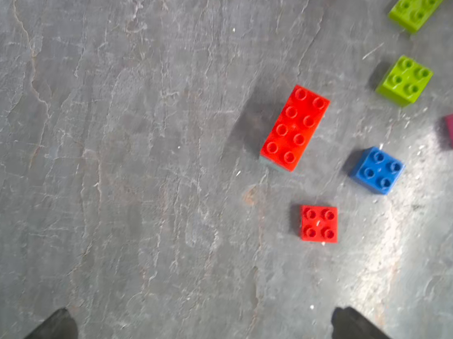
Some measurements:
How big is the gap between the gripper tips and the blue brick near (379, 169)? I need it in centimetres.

23.3 centimetres.

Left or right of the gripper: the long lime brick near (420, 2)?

Right.

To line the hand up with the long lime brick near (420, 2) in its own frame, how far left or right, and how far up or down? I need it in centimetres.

Right by 21.2 centimetres, up by 9.8 centimetres.

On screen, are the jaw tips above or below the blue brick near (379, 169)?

Below.

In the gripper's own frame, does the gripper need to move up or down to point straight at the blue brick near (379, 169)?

Down.

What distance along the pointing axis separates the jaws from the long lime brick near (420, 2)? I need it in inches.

9.6 inches.

